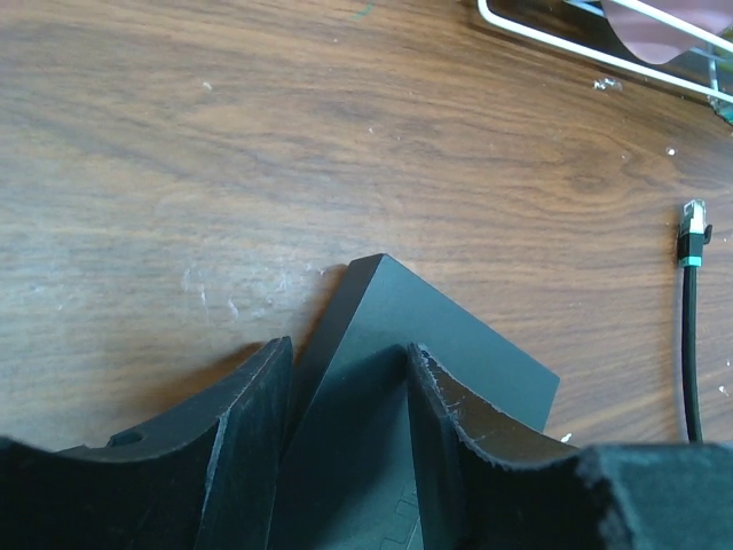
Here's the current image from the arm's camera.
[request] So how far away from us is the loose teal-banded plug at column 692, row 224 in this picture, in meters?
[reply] 0.277 m
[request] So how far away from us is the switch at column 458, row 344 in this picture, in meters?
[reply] 0.160 m
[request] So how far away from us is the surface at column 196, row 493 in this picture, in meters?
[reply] 0.067 m
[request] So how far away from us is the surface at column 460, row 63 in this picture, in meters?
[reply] 0.211 m
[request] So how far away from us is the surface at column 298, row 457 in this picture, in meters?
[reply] 0.129 m
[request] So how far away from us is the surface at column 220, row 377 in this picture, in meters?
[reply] 0.149 m
